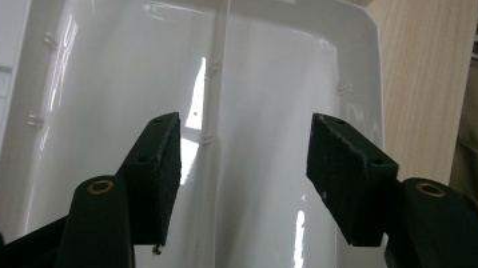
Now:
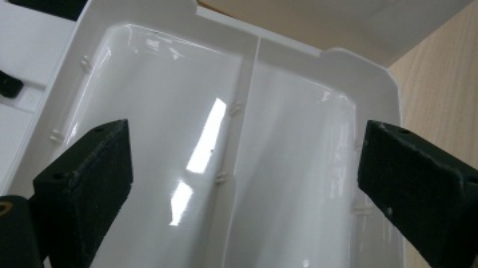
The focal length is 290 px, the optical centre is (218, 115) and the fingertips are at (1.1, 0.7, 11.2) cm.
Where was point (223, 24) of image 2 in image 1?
out of view
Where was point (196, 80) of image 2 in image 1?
[170, 43]
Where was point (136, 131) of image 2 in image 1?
[118, 104]
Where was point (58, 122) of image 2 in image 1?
[33, 106]
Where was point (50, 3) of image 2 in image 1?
out of view
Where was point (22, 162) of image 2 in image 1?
[4, 150]
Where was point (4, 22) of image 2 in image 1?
out of view
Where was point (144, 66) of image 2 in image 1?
[114, 34]
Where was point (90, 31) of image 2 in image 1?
[46, 4]
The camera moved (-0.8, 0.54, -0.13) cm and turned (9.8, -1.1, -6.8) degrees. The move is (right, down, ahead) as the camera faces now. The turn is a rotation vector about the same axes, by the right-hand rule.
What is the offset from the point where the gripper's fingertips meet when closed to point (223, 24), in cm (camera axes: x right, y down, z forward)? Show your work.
Same point in image 1: out of view, so can't triangulate
Estimated depth: about 16.2 cm
Right of the camera = (x - centre x) * depth / focal length = (223 - 218) * 16.2 / 290 = 0.3 cm
Down from the camera = (y - centre y) * depth / focal length = (24 - 115) * 16.2 / 290 = -5.1 cm
From the fingertips = (right, down, depth) - fingertips = (0.3, -5.1, 16.2) - (1.1, 0.7, 11.2) = (-0.8, -5.8, 5.0) cm
Between the fingers? no
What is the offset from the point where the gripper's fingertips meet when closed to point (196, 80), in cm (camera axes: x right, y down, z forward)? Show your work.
Same point in image 1: (170, 43)
Lens distortion: small
With the camera's turn undone = (170, 43) rotated by (-9.8, 1.1, 6.8) degrees = (183, 89)
Disparity in x = 183 - 196 = -13 px
Pixels from centre = 183 - 218 = -35 px
Depth = (focal length * move right - pixels from centre * move ahead) / disparity = (290 * (-0.8) - (-35) * (-0.13)) / (-13) = (-232 - 4.55) / (-13) = -236.55 / (-13) = 18.2 cm
Right of the camera = (x - centre x) * depth / focal length = (196 - 218) * 18.2 / 290 = -1.4 cm
Down from the camera = (y - centre y) * depth / focal length = (80 - 115) * 18.2 / 290 = -2.2 cm
From the fingertips = (right, down, depth) - fingertips = (-1.4, -2.2, 18.2) - (1.1, 0.7, 11.2) = (-2.5, -2.9, 7.0) cm
Between the fingers? no
